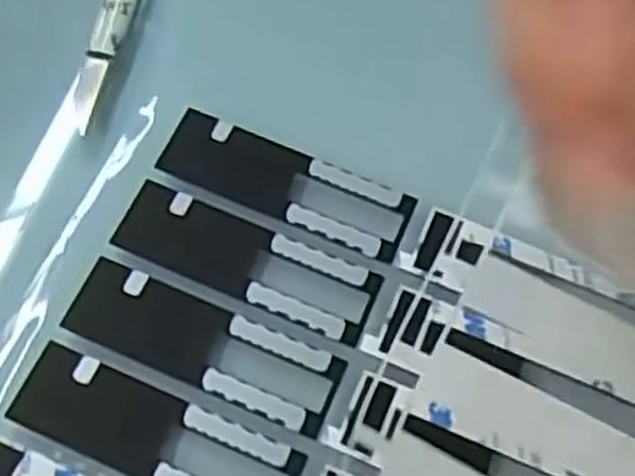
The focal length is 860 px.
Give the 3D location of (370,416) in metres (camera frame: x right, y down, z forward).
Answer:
(0.016, 0.054, 0.259)

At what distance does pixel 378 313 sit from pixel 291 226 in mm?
41

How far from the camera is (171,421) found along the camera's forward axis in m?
0.250

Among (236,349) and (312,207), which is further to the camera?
(312,207)

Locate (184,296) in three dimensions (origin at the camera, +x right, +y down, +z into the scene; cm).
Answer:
(-4.3, 1.9, 27.1)

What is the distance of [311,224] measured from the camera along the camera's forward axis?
11.39 inches

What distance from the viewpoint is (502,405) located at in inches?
10.26

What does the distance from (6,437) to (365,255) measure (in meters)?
0.127

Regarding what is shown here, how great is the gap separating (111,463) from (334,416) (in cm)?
6.8

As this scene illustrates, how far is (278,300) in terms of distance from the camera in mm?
274

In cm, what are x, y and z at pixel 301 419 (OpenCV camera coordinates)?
(-0.5, 5.5, 25.5)

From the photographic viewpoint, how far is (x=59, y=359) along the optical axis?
10.03 inches

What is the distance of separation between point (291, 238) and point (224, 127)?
0.049 meters

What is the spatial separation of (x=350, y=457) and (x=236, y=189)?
0.099 metres

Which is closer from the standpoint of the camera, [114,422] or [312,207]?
[114,422]

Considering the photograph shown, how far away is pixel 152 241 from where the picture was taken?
10.99 inches

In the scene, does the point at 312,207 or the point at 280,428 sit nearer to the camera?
the point at 280,428

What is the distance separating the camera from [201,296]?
0.272m

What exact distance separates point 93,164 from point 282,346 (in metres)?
0.094

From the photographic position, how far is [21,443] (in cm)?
24.0

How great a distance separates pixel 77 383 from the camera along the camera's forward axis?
0.251 meters
